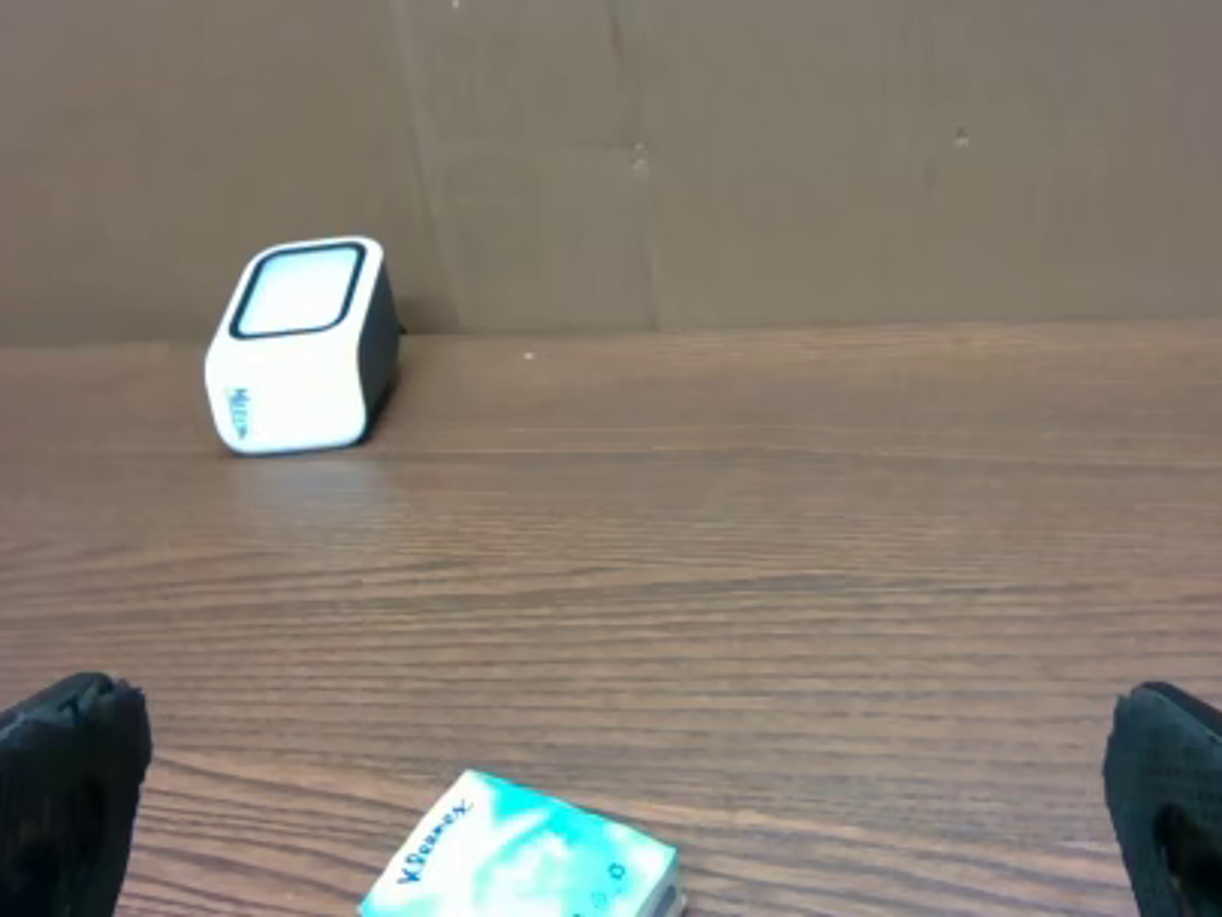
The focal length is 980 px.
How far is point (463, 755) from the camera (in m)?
0.338
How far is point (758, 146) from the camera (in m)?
0.589
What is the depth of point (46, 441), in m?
0.618
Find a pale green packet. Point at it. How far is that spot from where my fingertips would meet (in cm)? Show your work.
Where the fingertips would meet: pixel (641, 729), depth: about 9.5 cm
Pale green packet: pixel (514, 855), depth: about 26.4 cm
Ahead = object depth - fingertip depth = 26.4 - 9.5 = 16.9 cm
Right of the fingertips: about -3.5 cm
Down from the fingertips: about 9.7 cm
Distance = sqrt(ahead^2 + right^2 + down^2) = sqrt(16.9^2 + (-3.5)^2 + 9.7^2) = 19.8 cm
